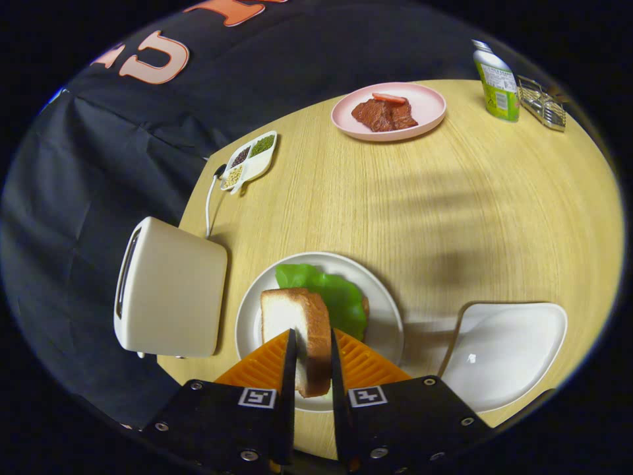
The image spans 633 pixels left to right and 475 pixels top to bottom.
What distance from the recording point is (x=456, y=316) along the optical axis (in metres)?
0.157

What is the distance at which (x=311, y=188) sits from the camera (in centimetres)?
32.0

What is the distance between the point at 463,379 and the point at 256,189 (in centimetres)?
45.2

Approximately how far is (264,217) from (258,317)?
0.184 meters

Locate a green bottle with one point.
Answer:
(498,80)

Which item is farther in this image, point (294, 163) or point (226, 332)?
point (294, 163)

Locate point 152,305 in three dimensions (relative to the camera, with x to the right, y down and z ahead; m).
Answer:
(-0.204, 0.094, 0.200)

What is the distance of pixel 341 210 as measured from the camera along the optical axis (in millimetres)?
274

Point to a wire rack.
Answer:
(542, 103)

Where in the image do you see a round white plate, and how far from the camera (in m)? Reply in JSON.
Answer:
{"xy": [388, 330], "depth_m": 0.170}

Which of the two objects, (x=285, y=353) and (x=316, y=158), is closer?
(x=285, y=353)

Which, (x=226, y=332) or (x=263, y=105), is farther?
(x=263, y=105)

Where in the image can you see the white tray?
[506, 353]

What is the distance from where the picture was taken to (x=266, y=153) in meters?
0.410

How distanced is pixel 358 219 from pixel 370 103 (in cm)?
24.7

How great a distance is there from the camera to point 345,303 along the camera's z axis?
18.2 centimetres

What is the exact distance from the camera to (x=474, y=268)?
0.166 meters

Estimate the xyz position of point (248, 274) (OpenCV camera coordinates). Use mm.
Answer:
(-101, 63, 309)

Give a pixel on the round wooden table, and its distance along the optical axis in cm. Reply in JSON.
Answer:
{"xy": [444, 198], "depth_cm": 20.9}

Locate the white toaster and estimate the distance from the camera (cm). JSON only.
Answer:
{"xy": [170, 290], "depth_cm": 22.9}

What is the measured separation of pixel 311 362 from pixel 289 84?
682 mm

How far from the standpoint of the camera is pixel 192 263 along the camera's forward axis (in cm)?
26.9

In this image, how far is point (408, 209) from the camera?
8.96 inches
